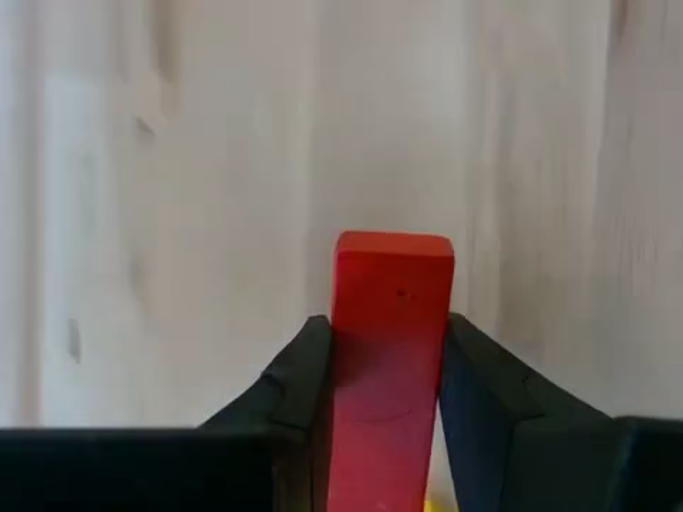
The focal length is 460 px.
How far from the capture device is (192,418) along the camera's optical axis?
0.502ft

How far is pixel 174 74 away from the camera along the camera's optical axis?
0.15 meters

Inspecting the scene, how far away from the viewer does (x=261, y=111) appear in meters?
0.15

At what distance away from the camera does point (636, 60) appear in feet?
0.46

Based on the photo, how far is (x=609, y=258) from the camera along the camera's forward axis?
0.474 feet

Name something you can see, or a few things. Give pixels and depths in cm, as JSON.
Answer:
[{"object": "red bar", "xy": [392, 342], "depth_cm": 9.3}]

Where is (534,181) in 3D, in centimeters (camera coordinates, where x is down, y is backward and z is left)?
(-2.3, -14.4, -6.1)

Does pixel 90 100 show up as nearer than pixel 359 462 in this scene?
No

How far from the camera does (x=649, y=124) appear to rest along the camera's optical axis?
0.465 feet

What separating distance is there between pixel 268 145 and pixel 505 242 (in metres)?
0.08

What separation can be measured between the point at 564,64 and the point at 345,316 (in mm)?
110

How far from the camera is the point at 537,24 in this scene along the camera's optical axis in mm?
142

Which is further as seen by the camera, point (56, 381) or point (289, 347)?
point (56, 381)

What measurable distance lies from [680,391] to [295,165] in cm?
14.3

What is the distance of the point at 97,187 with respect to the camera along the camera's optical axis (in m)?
0.15

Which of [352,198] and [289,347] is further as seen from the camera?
[352,198]

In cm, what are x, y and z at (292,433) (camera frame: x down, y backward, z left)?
(2.2, -5.7, 0.6)

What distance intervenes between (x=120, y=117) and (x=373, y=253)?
107mm
